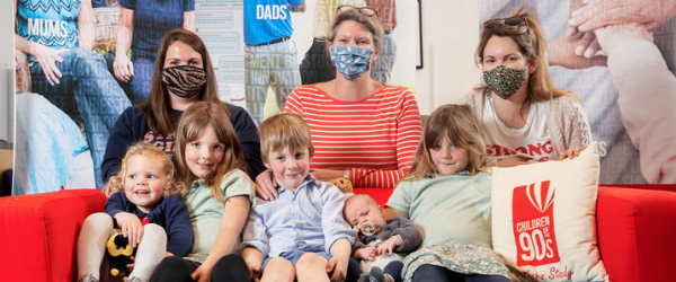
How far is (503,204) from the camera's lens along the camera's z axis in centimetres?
203

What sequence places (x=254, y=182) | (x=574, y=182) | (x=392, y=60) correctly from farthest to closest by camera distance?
(x=392, y=60) > (x=254, y=182) > (x=574, y=182)

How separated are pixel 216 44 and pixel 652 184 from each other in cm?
270

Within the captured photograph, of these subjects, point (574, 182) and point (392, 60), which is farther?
point (392, 60)

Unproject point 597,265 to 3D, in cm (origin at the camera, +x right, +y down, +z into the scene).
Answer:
(78, 38, 181)

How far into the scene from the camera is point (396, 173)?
8.30 feet

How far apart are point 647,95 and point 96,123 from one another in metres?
3.27

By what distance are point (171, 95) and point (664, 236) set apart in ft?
6.14

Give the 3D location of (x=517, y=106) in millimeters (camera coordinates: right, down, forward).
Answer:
(779, -149, 2605)

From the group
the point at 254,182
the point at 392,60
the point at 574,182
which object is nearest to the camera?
the point at 574,182

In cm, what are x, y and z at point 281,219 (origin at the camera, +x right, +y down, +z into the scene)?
(-19, 27, 205)

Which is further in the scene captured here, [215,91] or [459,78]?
[459,78]

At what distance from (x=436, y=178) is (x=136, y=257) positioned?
42.3 inches

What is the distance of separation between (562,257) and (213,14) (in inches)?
99.2

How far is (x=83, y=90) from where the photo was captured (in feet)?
11.8

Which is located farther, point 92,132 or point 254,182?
point 92,132

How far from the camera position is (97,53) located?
142 inches

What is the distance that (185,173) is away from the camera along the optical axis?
2.19 m

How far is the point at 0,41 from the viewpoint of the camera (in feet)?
12.9

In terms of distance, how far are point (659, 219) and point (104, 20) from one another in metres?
3.14

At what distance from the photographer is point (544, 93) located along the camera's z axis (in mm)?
2588

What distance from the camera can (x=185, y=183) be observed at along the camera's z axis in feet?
7.13

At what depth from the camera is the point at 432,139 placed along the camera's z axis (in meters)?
2.21
